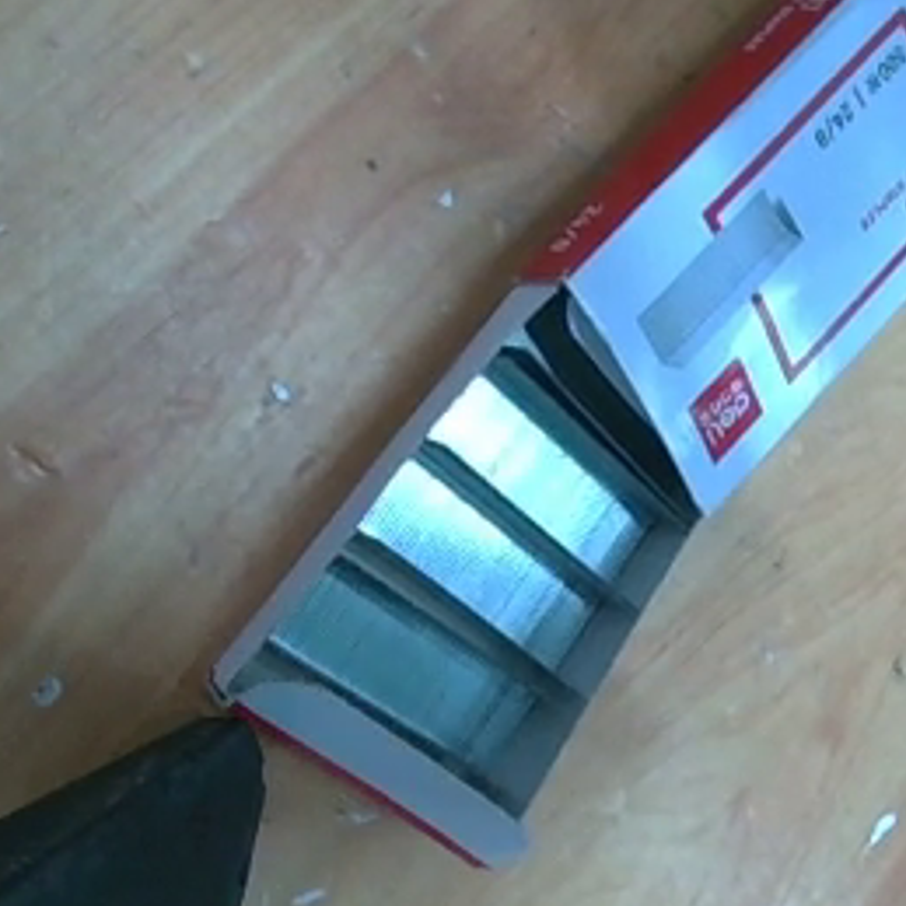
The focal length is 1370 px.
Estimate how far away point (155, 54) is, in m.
0.135
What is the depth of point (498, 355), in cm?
15.6
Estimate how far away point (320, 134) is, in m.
0.146
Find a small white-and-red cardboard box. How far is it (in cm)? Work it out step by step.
Location: (453, 617)
Endpoints: (516, 288), (750, 471)
Size in pixels = √((750 − 516)² + (471 − 288)²) = 297 px
Physical size ≈ 3.8 cm
Distance from the camera = focal length × physical size ÷ size in pixels = 1370 × 3.8 ÷ 297 = 17.5 cm
